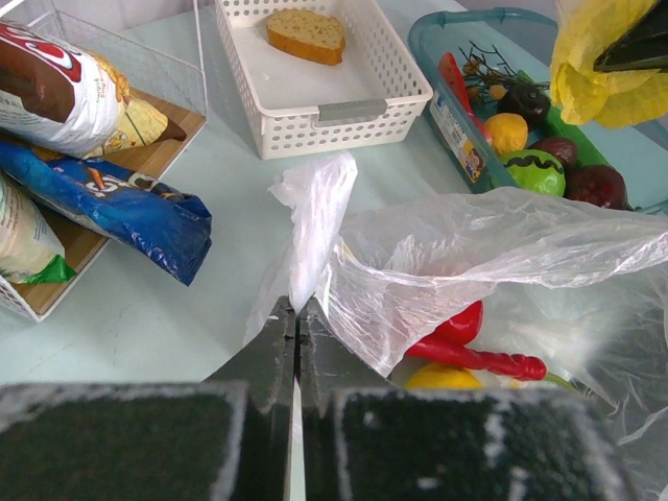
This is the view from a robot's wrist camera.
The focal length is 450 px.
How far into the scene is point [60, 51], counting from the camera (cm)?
32.6 cm
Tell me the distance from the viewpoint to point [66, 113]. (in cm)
32.1 cm
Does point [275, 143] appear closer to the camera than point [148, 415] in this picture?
No
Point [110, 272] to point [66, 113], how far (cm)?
16.4 cm
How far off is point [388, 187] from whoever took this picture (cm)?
54.7 cm
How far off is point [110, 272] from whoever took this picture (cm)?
42.5 cm
